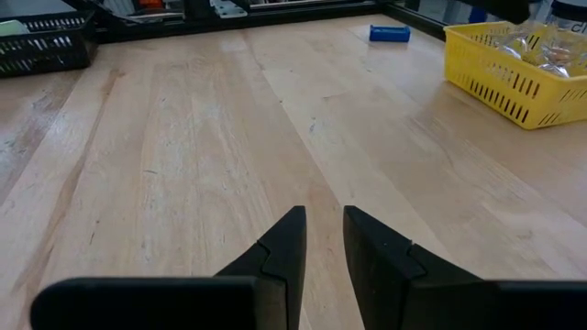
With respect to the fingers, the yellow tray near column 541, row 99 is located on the right.
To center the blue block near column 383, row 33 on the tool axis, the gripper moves 13 cm right and 9 cm up.
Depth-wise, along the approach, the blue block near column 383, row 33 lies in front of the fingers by 42 cm.
